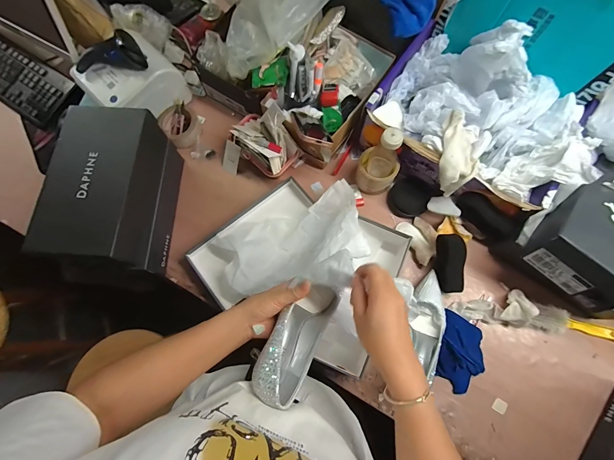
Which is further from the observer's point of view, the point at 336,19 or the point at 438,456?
the point at 336,19

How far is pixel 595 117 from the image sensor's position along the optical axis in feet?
1.955

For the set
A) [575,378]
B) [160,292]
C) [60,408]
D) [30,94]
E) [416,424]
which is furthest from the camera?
[160,292]

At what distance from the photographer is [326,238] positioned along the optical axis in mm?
596

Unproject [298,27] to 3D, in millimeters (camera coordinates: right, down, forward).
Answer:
(-19, -446, 657)

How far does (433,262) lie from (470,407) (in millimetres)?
295

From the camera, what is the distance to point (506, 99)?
63.7 centimetres

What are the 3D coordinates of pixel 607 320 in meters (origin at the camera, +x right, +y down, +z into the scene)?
(0.635, 0.191, 0.633)

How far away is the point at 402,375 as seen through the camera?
330 millimetres

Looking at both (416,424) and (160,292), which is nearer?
(416,424)

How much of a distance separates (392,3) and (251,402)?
2.492ft

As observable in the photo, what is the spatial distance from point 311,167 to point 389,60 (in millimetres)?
311

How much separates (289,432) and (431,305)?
395mm

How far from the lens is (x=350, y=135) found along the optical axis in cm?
71.7

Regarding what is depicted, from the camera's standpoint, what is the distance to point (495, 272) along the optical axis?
26.60 inches

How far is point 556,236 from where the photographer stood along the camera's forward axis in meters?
0.508

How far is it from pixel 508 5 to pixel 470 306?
0.599 m

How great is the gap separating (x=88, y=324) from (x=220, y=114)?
1.025 meters

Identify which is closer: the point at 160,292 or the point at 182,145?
the point at 182,145

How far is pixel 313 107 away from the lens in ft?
2.341

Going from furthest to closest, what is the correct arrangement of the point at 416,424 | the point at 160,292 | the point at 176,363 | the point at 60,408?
the point at 160,292, the point at 176,363, the point at 416,424, the point at 60,408

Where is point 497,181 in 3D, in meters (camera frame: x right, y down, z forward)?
(0.376, -0.095, 0.590)

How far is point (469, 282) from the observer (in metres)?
0.676
